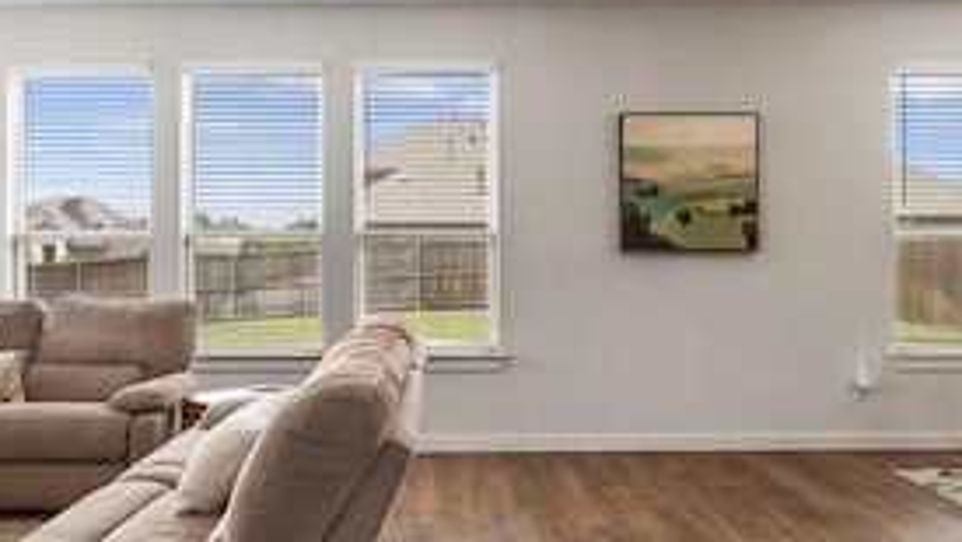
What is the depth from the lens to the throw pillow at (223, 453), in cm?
271.7
